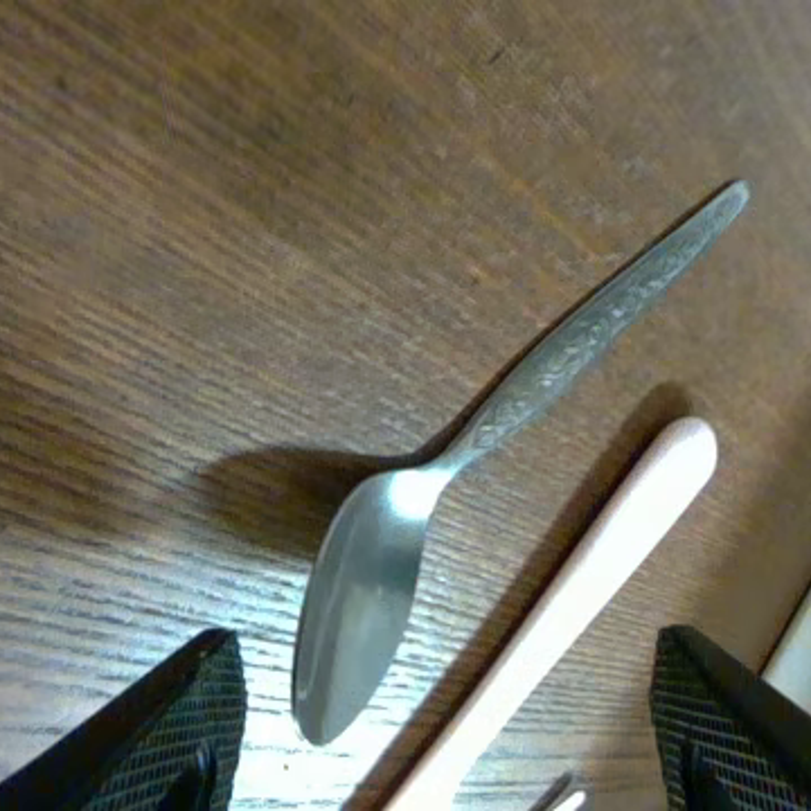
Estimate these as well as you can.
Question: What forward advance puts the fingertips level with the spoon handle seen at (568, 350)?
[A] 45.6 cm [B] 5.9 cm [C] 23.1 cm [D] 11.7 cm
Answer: B

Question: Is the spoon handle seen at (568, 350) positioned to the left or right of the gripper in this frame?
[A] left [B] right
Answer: B

